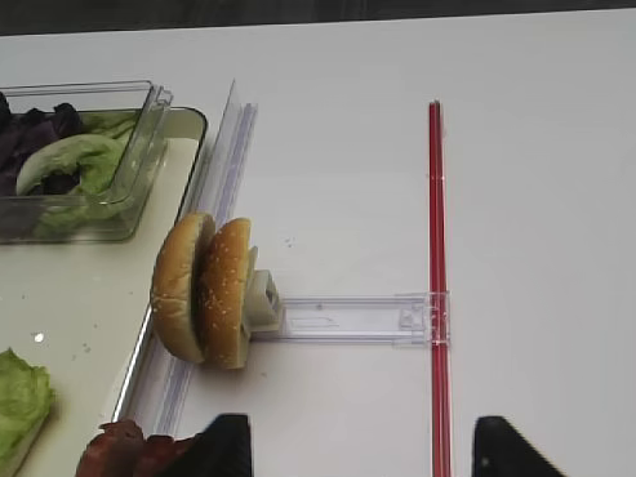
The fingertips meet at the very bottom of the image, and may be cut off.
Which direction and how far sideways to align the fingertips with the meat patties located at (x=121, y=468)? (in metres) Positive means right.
-0.114
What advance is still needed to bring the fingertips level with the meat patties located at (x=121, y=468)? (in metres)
0.152
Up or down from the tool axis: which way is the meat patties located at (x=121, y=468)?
down
